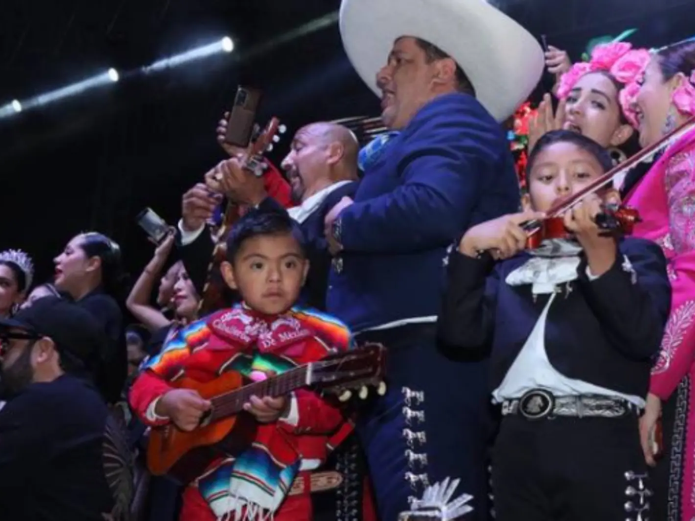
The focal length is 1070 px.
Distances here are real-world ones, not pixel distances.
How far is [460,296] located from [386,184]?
496 millimetres

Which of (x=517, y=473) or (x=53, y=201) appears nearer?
(x=517, y=473)

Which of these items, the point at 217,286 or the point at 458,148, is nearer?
the point at 458,148

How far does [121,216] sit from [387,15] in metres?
5.76

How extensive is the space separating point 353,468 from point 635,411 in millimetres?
1043

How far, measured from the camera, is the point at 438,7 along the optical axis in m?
2.96

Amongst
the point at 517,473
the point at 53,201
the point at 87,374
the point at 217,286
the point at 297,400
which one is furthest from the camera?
the point at 53,201

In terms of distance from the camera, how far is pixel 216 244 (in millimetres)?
3512

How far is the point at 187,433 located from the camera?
8.79 feet

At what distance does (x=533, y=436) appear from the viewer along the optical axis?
7.29ft

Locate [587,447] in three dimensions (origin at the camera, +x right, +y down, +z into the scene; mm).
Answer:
(486, 379, 2162)

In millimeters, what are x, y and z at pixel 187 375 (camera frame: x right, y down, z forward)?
(-414, 299, 2804)

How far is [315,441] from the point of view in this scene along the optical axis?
2.78 metres

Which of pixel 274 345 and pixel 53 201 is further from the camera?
pixel 53 201

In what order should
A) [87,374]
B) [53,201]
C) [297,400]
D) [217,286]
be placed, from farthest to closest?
[53,201]
[87,374]
[217,286]
[297,400]

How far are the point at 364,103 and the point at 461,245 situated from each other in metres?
5.99

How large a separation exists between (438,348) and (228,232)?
89 cm

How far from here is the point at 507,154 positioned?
109 inches

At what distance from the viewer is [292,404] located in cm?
264

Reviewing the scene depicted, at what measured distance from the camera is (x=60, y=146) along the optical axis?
8359 mm

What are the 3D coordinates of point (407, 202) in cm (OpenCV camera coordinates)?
(14, -14, 250)

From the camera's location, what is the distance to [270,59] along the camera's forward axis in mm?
8778

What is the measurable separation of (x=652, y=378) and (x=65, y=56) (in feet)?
22.3
